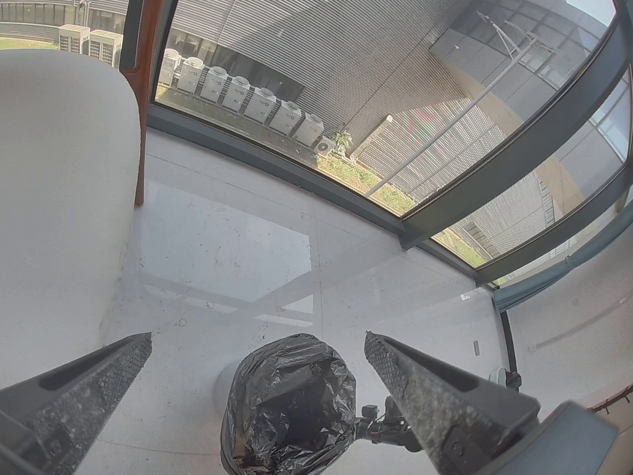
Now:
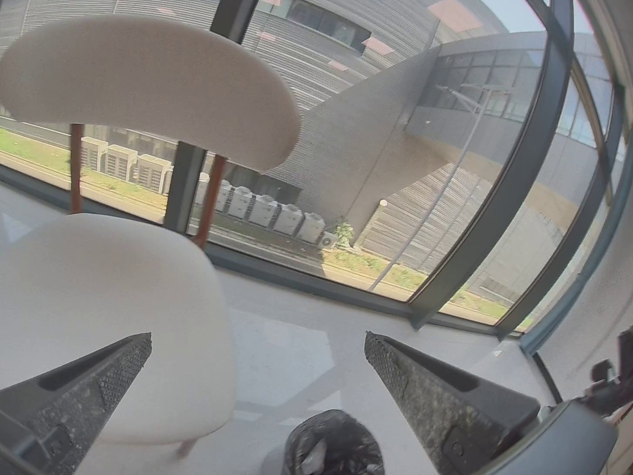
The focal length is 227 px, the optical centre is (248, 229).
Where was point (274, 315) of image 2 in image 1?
[249, 212]
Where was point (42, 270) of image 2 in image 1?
out of view
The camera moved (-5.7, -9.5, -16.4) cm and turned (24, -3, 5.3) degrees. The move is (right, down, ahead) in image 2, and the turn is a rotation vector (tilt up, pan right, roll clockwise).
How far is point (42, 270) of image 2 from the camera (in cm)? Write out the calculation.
Same point in image 1: out of view, so can't triangulate
Estimated depth ≈ 25.1 cm
